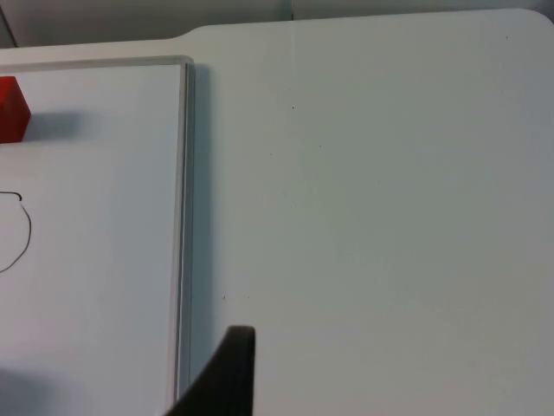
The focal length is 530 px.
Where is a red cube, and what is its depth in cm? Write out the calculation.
Location: (14, 108)
Edges: (15, 77), (15, 142)
Apparent size = 142 - 77 = 65 px
Real size ~ 6.7 cm
Depth = focal length * real size / apparent size = 530 * 6.7 / 65 = 54.6 cm
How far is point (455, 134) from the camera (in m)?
0.568
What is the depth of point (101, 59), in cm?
65.7
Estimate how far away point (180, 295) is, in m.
0.439
